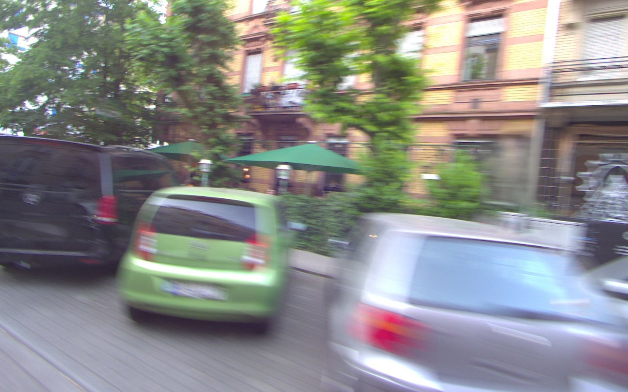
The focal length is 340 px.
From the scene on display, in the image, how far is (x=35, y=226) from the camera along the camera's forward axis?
4.32 meters

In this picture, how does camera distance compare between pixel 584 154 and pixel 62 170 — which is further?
pixel 584 154

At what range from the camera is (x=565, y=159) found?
9375 mm

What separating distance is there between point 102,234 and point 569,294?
4.95 meters

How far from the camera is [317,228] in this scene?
28.2 feet

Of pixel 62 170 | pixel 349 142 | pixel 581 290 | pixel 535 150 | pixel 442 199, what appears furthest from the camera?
pixel 349 142

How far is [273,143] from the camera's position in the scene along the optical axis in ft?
48.7

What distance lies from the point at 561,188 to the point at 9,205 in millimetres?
11752

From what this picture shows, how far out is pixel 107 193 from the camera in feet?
14.9

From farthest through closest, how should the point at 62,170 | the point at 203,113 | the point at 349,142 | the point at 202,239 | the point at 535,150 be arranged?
the point at 349,142, the point at 203,113, the point at 535,150, the point at 62,170, the point at 202,239

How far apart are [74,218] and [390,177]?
613cm

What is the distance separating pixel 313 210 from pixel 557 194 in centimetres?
673

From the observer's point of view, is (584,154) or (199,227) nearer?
(199,227)

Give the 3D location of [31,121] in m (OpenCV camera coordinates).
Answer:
(-10.04, -2.55, 12.32)

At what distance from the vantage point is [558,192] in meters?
9.48

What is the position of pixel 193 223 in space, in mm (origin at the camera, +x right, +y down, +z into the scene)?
(-1246, 270, 3548)

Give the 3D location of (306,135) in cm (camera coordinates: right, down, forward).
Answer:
(-32, -236, 1407)

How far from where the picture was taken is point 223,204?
3.57 metres

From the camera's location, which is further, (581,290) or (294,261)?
(294,261)

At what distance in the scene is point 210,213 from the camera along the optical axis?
137 inches

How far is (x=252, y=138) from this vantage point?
15551mm

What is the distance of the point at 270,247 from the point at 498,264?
82.5 inches

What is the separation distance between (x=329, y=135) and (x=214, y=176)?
15.2ft
